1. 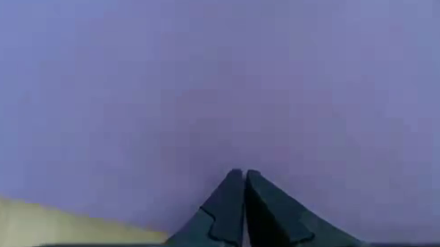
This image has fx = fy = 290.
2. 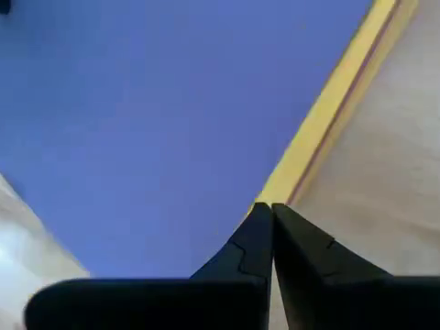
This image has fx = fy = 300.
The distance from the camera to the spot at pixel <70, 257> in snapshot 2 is 200 mm.
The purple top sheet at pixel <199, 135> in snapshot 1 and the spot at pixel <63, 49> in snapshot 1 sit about 57 mm from each other.
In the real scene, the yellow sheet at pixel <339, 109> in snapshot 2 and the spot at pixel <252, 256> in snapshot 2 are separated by 84 mm, point to point.
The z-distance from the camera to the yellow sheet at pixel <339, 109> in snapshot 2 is 121 mm.
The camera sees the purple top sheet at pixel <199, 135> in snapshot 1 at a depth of 102 mm.
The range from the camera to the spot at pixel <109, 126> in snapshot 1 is 100 mm.
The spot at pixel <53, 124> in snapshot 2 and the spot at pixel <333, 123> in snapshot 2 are 173 mm apart.
